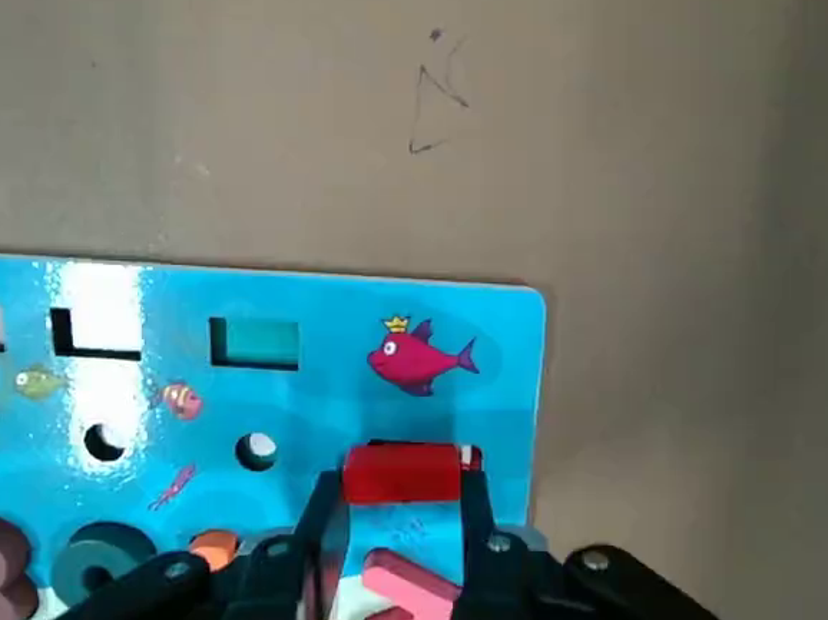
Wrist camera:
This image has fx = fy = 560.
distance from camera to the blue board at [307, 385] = 0.16 m
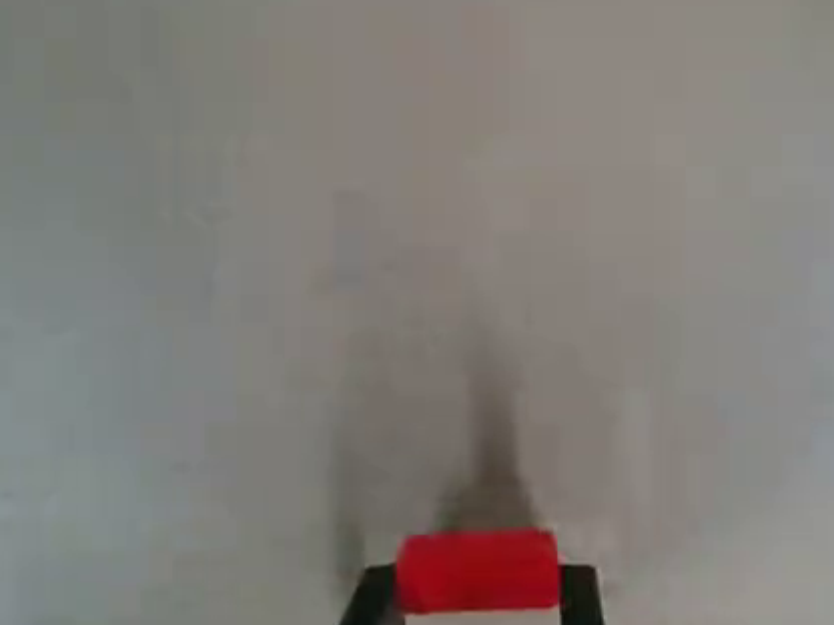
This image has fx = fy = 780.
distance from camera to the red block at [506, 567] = 0.15 m
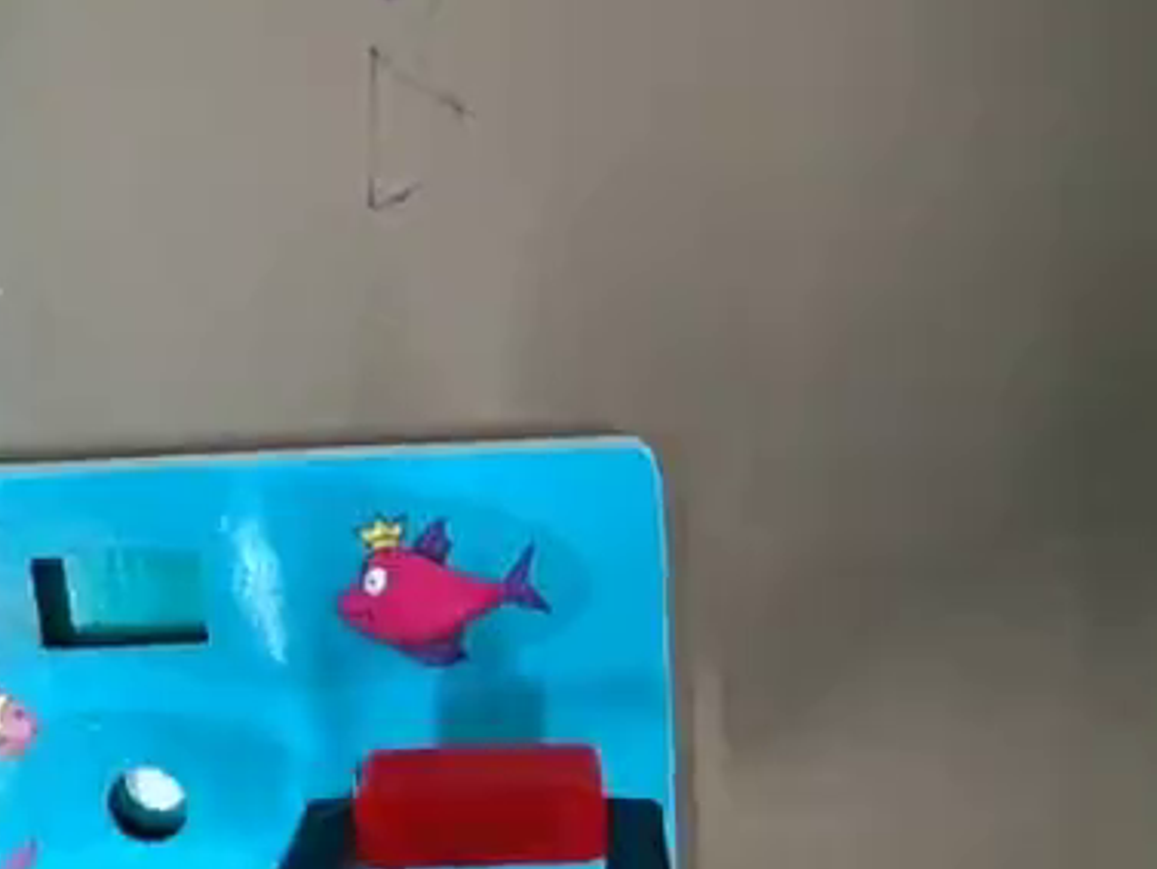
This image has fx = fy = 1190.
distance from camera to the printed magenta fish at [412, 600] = 0.18 m
